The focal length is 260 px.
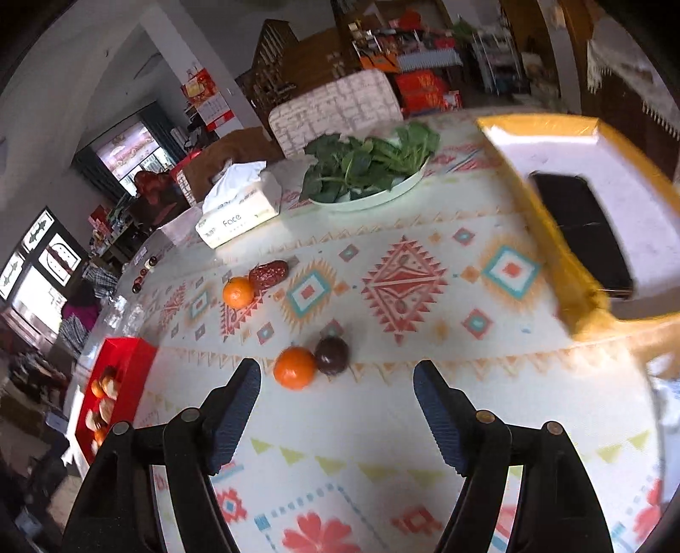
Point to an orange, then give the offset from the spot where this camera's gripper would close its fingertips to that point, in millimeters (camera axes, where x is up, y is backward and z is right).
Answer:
[294, 367], offset (-14, -42, -29)

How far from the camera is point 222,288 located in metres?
0.332

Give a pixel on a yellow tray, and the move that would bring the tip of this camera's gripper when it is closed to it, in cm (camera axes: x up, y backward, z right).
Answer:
(548, 238), offset (7.4, -0.4, 14.6)

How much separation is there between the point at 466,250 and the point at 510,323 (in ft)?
0.259

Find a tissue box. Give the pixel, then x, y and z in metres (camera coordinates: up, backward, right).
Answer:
(238,204), at (0.135, -0.362, -0.148)

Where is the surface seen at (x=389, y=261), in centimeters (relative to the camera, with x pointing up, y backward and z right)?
(2.9, -23.3, 4.8)

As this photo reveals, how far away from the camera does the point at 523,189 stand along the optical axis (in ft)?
0.524

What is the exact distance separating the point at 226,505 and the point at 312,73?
13.539 ft

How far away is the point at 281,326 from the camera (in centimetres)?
24.1

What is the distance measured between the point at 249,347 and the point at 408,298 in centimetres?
15.5

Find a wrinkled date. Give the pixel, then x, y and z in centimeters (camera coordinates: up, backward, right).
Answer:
(269, 273), at (2.1, -26.7, -7.0)

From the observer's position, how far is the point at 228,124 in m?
2.069

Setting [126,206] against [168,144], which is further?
[168,144]

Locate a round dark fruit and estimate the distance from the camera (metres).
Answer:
[332, 355], 0.173 metres

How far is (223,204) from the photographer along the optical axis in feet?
1.257

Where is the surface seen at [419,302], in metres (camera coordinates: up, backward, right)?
(-0.007, -0.194, 0.064)

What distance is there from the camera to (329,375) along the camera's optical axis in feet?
0.618

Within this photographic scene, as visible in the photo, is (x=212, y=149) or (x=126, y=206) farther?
(x=126, y=206)

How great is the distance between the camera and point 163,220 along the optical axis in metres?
2.845

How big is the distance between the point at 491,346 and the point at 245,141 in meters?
0.948

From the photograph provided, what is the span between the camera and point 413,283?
0.207m

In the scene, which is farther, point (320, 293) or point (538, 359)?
point (320, 293)
